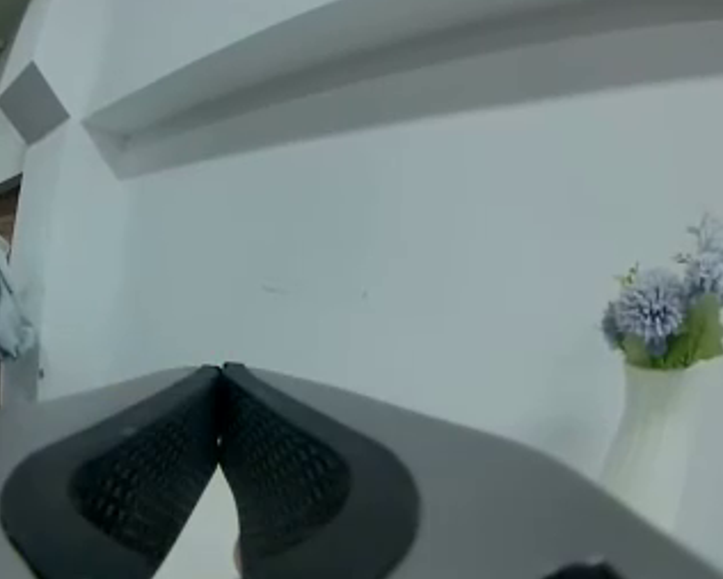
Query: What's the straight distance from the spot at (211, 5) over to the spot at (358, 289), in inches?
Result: Approx. 24.8 in
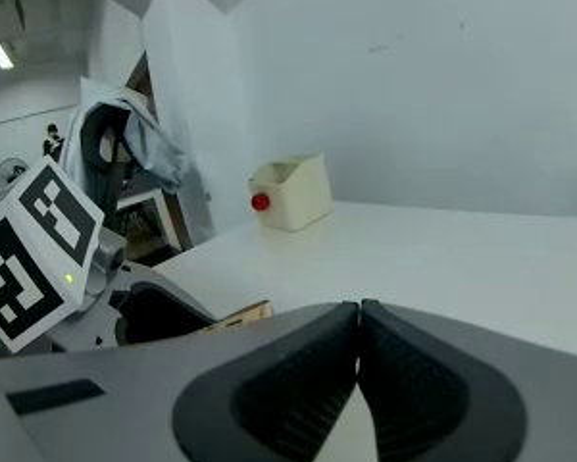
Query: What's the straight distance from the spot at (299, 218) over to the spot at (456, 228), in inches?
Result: Approx. 9.8 in
